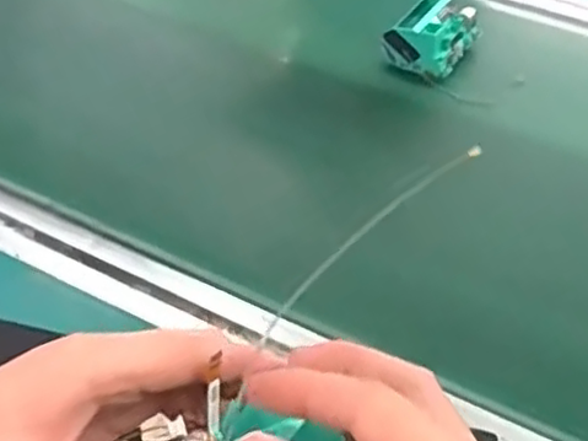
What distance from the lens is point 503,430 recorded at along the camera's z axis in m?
0.382

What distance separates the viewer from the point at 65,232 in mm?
499

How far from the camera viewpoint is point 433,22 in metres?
0.595

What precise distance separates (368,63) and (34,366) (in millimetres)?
423

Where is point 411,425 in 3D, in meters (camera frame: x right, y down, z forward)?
(0.036, 0.061, 0.224)

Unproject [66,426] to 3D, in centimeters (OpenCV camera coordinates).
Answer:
(-7.7, 7.1, 27.0)

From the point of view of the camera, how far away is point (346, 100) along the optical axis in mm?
613

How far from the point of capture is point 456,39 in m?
0.608

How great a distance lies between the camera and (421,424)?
22.3cm

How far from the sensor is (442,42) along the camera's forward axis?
0.593m

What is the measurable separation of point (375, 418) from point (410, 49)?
1.401 feet

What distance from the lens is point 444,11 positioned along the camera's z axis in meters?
0.613

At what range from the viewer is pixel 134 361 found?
284 mm

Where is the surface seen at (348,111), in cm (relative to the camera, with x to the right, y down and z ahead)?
(4.5, -8.9, 61.8)
